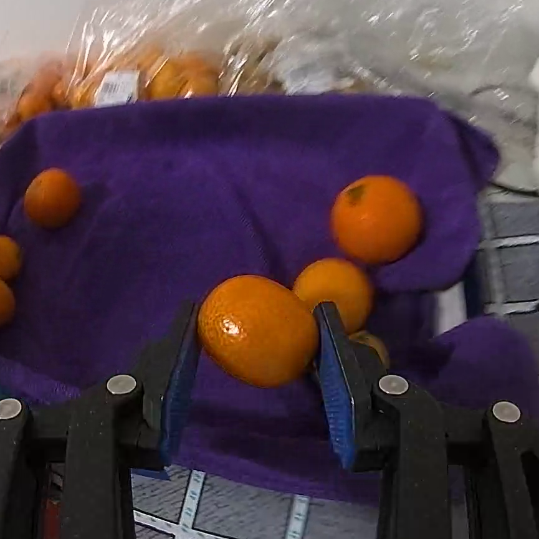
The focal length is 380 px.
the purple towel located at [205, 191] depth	24.0 cm
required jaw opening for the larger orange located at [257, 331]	3.6 cm
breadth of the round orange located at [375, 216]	4.3 cm
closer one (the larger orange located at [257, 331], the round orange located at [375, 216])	the larger orange
